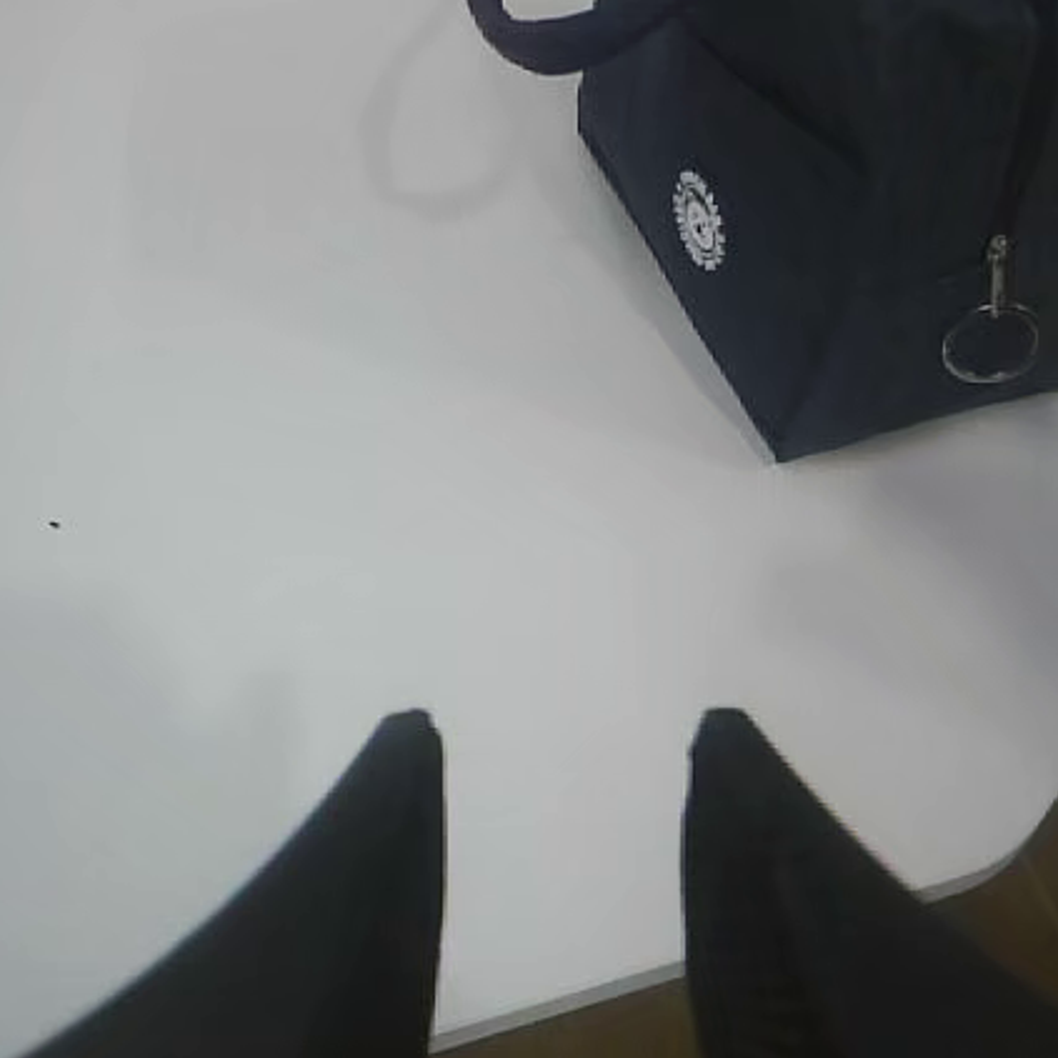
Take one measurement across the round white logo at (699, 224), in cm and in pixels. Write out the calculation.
Real span ≈ 3.5 cm
Opposite edges: (686, 170), (710, 267)
Span in pixels = √((710 − 686)² + (267 − 170)²) = 100 px
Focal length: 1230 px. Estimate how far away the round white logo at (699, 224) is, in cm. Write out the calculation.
Depth = focal length × real span / span in pixels = 1230 × 3.5 / 100 = 43.0 cm
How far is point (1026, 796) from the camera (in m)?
0.359
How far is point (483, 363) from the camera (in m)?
0.476
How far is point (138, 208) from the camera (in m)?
0.541
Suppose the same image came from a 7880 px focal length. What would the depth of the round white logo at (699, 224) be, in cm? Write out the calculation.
Depth = focal length × real span / span in pixels = 7880 × 3.5 / 100 = 275.8 cm
